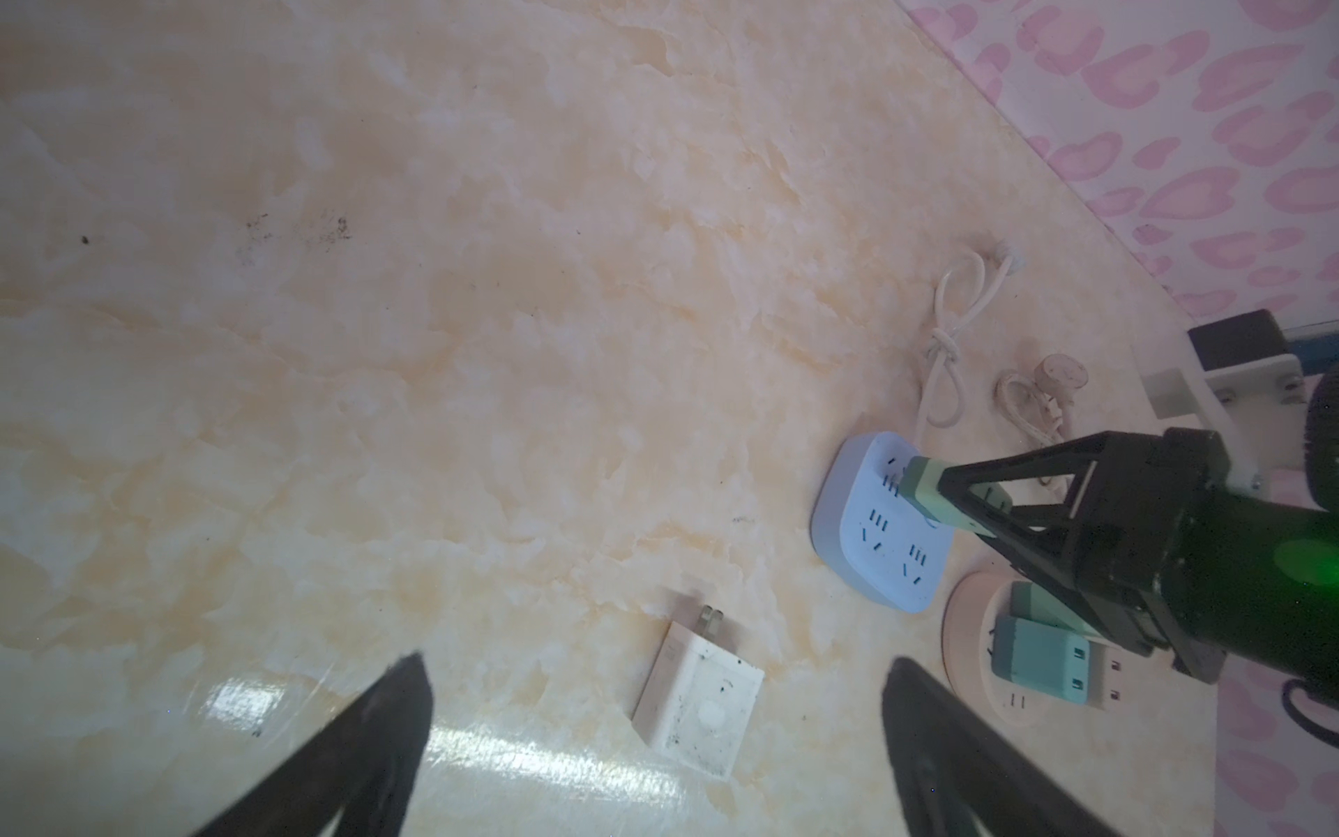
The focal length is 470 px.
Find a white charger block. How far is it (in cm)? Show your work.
Location: (694, 707)
Opposite edges: (648, 680), (747, 722)
Size in pixels = √((747 - 648)² + (722 - 680)²) = 108 px
Real size ≈ 5.8 cm
Distance from the camera = focal length × real size / size in pixels = 470 × 5.8 / 108 = 25.2 cm
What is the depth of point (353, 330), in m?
0.228
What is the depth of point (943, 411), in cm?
39.6
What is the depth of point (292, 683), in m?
0.203
